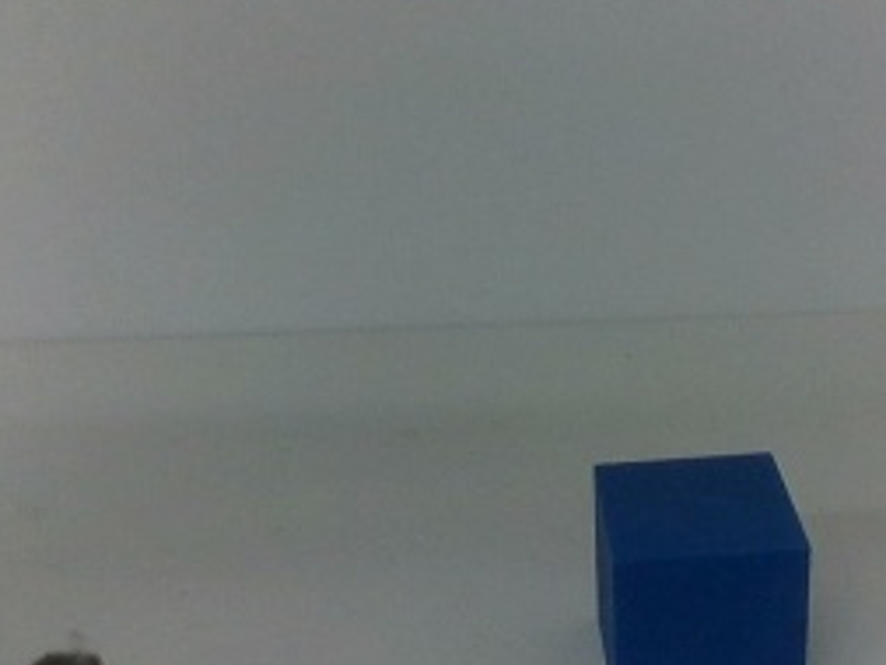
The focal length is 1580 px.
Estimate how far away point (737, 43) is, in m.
0.620
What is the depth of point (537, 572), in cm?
49.0
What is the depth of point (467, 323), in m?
0.664
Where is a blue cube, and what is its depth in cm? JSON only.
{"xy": [702, 586], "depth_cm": 39.5}
